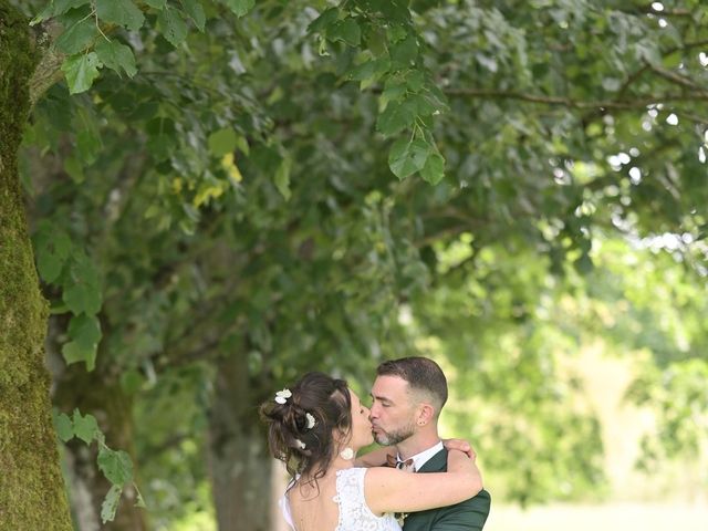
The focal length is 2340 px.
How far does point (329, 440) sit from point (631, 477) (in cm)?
6135

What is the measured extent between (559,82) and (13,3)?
156 inches

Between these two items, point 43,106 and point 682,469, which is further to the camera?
point 682,469

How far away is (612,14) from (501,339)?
700 inches

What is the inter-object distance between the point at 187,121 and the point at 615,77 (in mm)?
2913

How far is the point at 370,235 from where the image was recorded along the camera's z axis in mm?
12984

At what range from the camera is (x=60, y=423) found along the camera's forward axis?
336 inches

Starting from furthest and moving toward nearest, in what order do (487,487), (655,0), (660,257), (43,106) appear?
(487,487) > (660,257) > (655,0) > (43,106)

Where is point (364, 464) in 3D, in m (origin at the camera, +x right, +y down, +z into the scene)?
(0.04, 0.73, 8.61)

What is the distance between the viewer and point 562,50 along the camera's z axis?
12672 mm

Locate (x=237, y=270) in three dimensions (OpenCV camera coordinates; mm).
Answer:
(-946, 40, 18946)

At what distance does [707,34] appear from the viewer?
12.4 m

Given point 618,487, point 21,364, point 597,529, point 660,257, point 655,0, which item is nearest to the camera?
point 21,364

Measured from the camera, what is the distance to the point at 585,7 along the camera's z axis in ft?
33.6

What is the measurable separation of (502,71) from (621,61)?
79.8 inches

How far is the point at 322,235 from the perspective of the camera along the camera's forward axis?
15.5 metres

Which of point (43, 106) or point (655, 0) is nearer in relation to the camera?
point (43, 106)

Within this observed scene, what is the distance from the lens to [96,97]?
11.2 metres

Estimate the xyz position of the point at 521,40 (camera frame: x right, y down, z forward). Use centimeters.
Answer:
(77, -104, 1076)

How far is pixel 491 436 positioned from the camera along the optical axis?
93.3 ft

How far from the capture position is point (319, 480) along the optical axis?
775 centimetres

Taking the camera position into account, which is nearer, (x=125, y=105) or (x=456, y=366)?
(x=125, y=105)

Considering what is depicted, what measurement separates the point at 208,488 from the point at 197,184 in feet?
62.3
